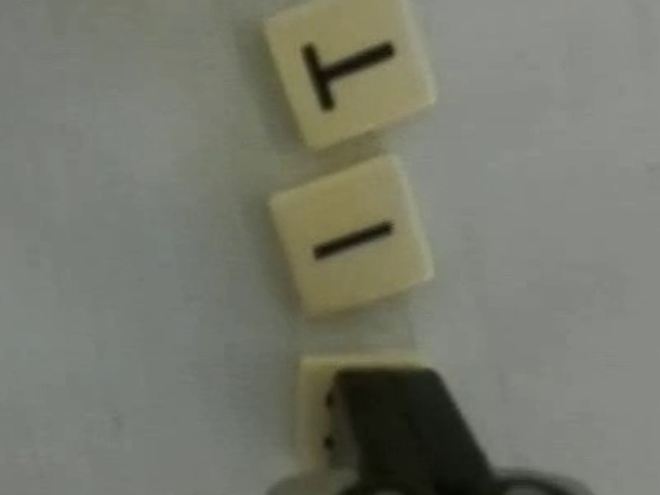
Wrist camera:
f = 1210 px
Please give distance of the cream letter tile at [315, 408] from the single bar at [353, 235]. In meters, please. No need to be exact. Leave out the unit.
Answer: 0.03
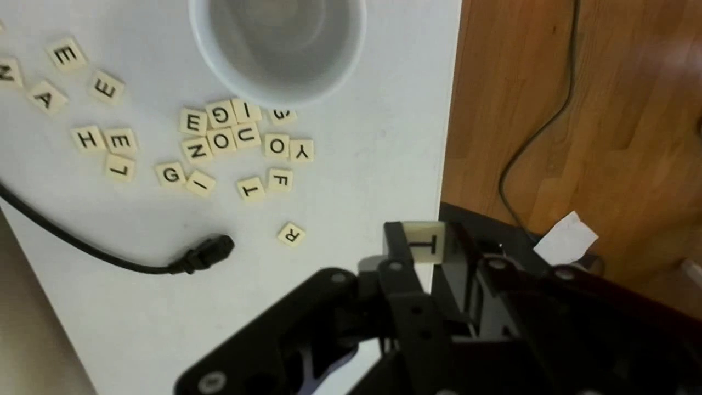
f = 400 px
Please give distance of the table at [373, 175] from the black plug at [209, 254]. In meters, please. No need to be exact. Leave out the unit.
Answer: 0.15
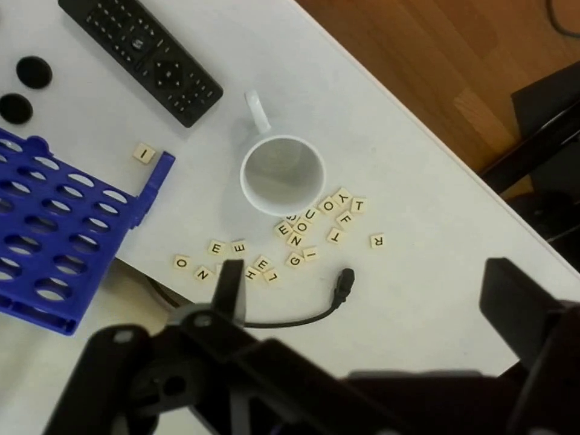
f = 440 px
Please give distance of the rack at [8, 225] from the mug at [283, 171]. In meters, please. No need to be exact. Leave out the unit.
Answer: 0.27
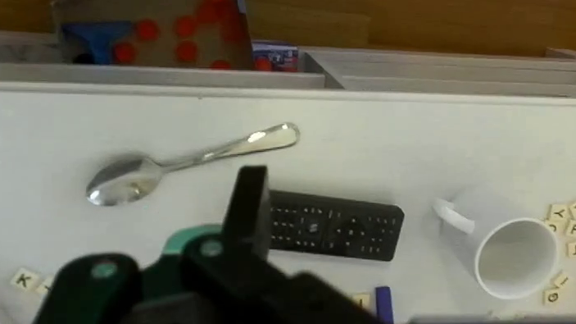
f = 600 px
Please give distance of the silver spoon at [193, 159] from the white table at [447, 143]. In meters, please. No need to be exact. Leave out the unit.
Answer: 0.25
